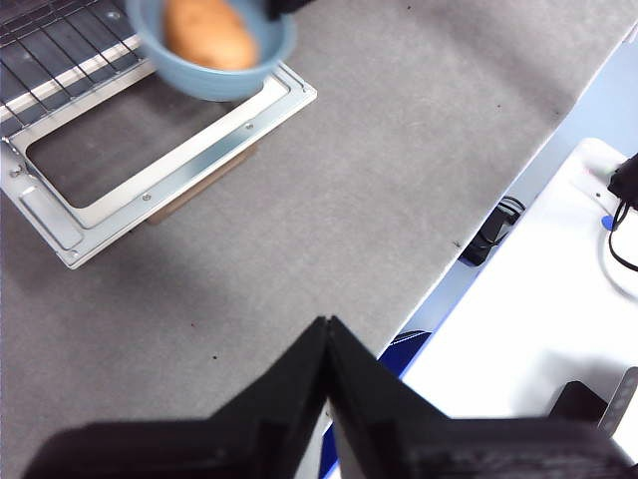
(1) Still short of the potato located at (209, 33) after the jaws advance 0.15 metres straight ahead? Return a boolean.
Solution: True
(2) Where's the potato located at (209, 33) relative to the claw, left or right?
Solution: I'd say left.
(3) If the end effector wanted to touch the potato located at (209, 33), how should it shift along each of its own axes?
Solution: It's 0.090 metres to the left, 0.097 metres up and 0.275 metres forward.
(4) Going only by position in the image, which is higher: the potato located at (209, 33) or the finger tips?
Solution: The potato located at (209, 33) is higher in the image.
